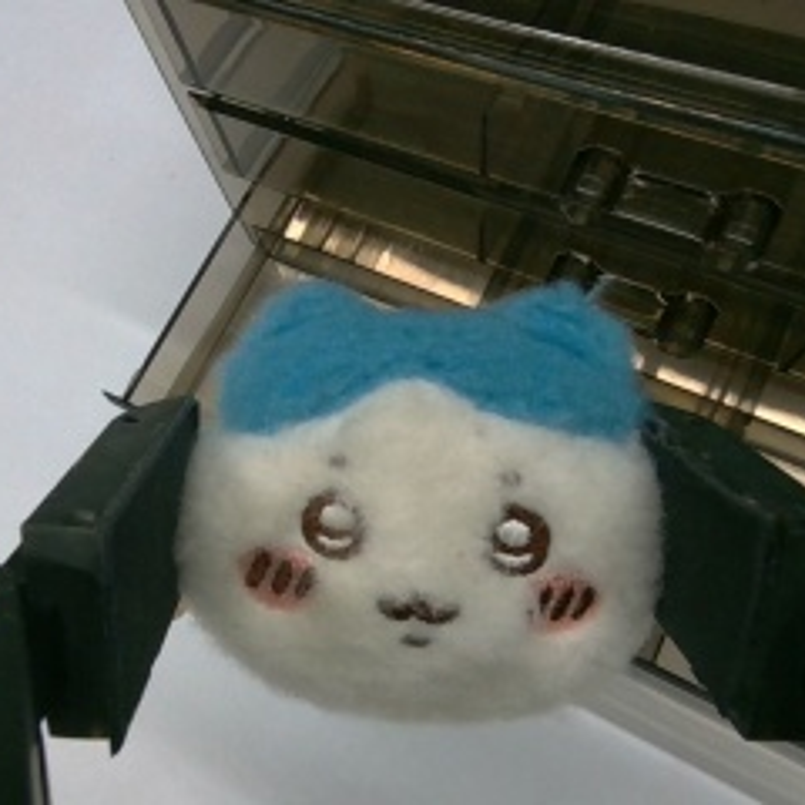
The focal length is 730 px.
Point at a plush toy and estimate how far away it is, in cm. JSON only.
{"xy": [420, 531], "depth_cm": 6.7}
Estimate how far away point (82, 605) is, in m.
0.062
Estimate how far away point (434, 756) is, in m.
0.178
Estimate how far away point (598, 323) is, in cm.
7.3
